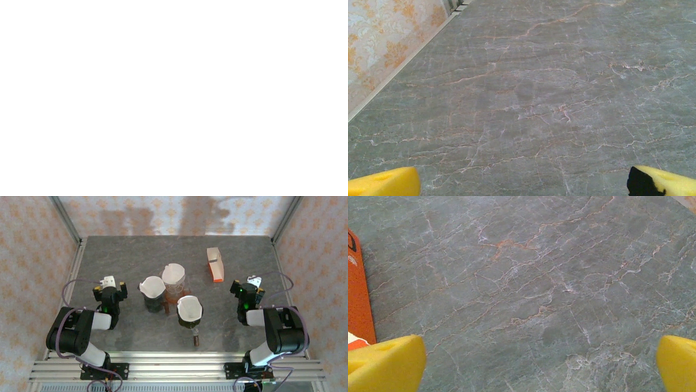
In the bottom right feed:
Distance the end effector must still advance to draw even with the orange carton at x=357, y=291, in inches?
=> 3.1
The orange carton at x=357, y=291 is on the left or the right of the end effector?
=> left
